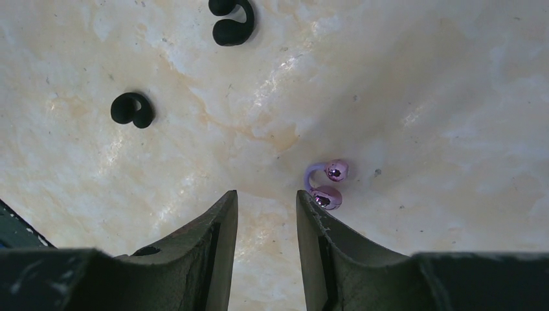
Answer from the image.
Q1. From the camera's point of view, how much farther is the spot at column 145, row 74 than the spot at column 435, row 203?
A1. about 1.0 inches

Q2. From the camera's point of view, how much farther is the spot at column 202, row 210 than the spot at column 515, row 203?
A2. about 2.7 inches

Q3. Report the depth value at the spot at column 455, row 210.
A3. about 6.0 inches

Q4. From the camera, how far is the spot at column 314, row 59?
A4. about 5.7 inches

